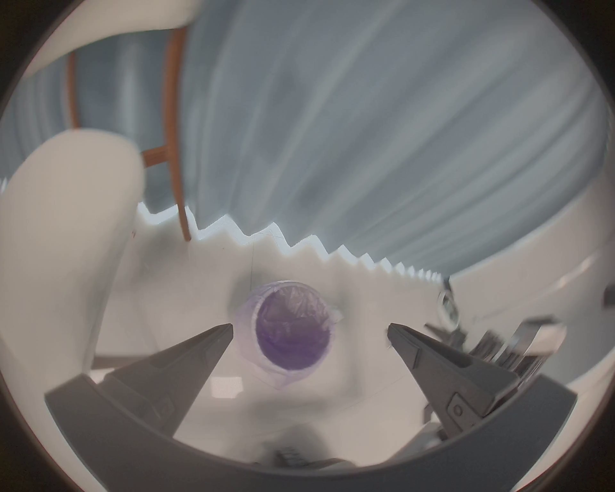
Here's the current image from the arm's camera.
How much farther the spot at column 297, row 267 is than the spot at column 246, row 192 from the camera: 24.6 centimetres.
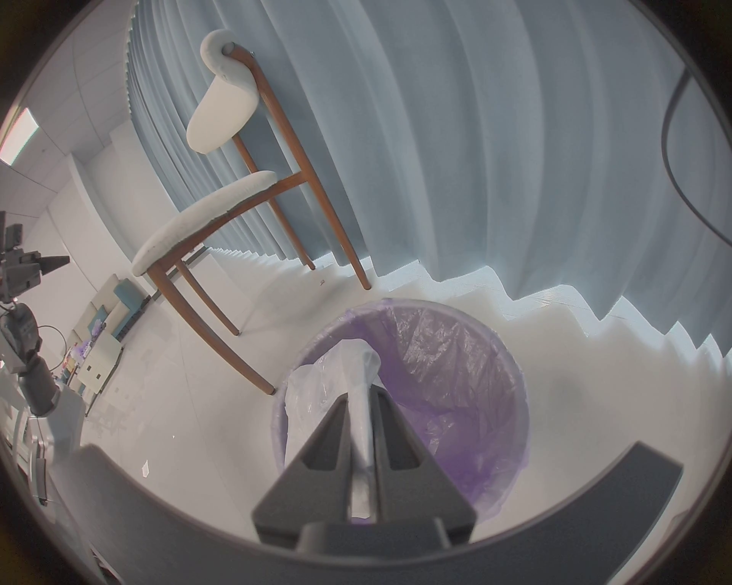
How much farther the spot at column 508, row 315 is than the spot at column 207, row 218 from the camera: 14.1 centimetres.
